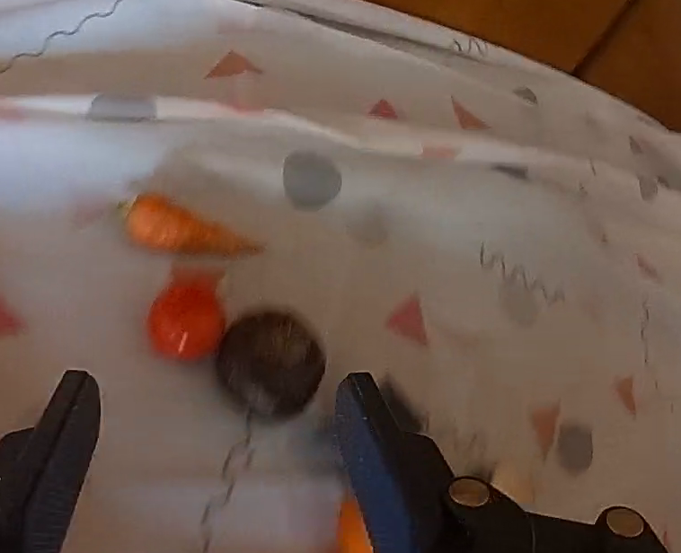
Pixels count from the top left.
[request] Point to a dark round fruit.
[reply] 271,362
[request] Estimate the distance from the camera to pixel 656,445.
[reply] In camera coordinates, pixel 656,445 has a depth of 307 mm.
[request] How far away does pixel 26,296 sit from the point where this was shot?
[reply] In camera coordinates, pixel 26,296 has a depth of 186 mm.
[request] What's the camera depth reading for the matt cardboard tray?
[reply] There isn't a matt cardboard tray in this view.
